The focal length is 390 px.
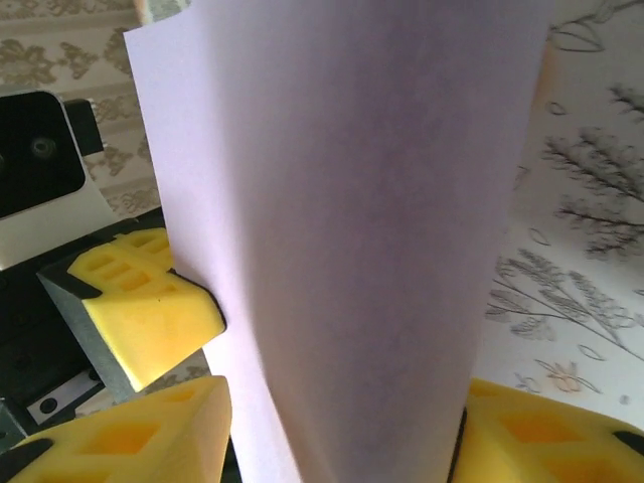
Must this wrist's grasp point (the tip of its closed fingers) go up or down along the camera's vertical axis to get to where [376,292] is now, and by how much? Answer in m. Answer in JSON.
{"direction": "up", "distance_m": 0.027}

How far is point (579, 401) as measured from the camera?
124 millimetres

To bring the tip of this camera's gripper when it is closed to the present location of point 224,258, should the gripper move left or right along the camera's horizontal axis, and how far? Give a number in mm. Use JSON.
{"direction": "left", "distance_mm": 28}

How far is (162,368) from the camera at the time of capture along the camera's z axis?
123mm

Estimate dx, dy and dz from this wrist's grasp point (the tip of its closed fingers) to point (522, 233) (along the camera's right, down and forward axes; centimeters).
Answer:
(6.0, -3.8, 2.7)

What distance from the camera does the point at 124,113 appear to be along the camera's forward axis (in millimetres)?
589

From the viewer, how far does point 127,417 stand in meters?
0.07

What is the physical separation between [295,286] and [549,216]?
0.08 m

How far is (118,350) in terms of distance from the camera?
0.12 meters

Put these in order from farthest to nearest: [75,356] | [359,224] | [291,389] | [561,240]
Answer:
1. [75,356]
2. [561,240]
3. [291,389]
4. [359,224]

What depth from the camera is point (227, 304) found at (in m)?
0.11

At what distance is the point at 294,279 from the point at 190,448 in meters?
0.04

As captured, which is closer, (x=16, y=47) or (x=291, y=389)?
(x=291, y=389)

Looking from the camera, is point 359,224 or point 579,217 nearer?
point 359,224

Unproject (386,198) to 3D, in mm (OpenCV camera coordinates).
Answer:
(9, -6, 60)

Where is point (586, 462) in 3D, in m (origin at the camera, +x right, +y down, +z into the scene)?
(0.039, 0.033, 0.058)

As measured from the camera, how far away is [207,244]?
4.33 inches

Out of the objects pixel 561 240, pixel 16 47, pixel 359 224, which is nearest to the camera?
pixel 359 224

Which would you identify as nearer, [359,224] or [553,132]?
[359,224]

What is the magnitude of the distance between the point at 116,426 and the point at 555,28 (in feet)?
0.41

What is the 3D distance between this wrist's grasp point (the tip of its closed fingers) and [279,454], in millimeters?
30

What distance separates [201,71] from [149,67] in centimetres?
3.3

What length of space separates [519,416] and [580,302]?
58 millimetres

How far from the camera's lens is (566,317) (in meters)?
0.12

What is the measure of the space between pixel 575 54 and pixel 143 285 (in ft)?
0.44

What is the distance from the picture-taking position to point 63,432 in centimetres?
6.5

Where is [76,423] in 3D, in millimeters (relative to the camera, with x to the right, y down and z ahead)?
(-43, 32, 67)
